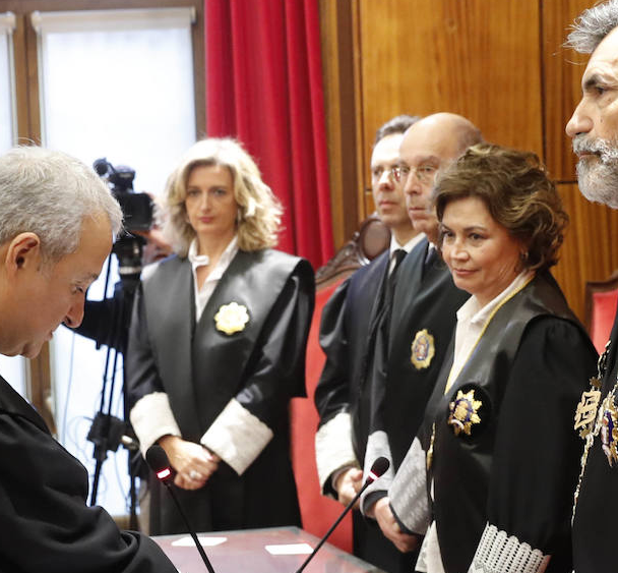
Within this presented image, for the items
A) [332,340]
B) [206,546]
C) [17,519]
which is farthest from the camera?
[332,340]

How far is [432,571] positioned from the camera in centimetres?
251

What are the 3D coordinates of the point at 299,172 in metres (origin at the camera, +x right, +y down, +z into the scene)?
(-0.04, -0.43, 5.13)

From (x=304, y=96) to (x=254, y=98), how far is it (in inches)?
8.0

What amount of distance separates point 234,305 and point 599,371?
82.7 inches

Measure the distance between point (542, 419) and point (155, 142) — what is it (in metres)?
3.86

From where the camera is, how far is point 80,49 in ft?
19.3

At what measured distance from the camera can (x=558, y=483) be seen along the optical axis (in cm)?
221

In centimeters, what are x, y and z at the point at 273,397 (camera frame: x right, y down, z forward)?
(-10, 32, 388)

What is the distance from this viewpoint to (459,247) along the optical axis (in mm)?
2568

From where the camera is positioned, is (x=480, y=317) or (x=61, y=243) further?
(x=480, y=317)

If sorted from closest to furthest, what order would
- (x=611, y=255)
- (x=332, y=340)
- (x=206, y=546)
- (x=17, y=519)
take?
1. (x=17, y=519)
2. (x=206, y=546)
3. (x=332, y=340)
4. (x=611, y=255)

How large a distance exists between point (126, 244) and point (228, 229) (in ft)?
1.00

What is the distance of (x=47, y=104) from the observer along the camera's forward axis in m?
5.87

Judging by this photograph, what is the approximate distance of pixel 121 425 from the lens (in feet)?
13.3

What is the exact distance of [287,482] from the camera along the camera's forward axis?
3940 millimetres

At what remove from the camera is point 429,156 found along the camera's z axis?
135 inches

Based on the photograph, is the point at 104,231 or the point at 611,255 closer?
the point at 104,231

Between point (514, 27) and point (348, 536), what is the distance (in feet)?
6.54

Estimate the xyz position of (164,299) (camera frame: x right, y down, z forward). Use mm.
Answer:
(-431, 41, 4032)

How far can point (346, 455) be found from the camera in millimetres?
3593

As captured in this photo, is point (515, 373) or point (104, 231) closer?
point (104, 231)

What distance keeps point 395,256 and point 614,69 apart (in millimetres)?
1744
